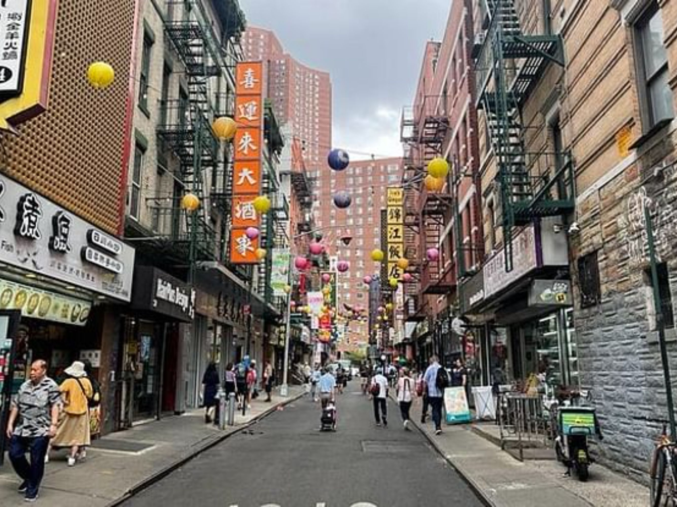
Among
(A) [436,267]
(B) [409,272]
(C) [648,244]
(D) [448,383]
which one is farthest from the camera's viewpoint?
(B) [409,272]

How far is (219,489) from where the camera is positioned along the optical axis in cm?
900

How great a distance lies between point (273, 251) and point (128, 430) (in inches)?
678

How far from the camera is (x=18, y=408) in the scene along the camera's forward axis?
8098 millimetres

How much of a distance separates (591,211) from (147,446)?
976 cm

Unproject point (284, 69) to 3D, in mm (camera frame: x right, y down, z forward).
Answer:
(-6984, -23682, 79182)

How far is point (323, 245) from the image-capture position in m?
29.2

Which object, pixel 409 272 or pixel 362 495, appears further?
pixel 409 272

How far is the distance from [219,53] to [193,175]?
6377 millimetres

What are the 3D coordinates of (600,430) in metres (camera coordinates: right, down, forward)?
(4.27, 2.88, 9.92)

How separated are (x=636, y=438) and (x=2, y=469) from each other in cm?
949

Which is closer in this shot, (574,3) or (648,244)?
(648,244)

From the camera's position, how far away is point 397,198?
36.7 m

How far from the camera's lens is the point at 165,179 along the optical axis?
18678 mm

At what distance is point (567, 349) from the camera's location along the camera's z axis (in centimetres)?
1258

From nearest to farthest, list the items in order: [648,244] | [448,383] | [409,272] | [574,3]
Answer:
[648,244], [574,3], [448,383], [409,272]

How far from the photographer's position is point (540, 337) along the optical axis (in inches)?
596

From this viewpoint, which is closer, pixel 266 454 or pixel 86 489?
pixel 86 489

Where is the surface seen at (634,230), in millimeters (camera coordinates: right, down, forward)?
(4328, -344, 8918)

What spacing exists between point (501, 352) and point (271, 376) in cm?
1368

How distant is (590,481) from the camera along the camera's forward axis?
892 centimetres

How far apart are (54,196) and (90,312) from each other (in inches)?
133

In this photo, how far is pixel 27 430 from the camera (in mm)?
7903
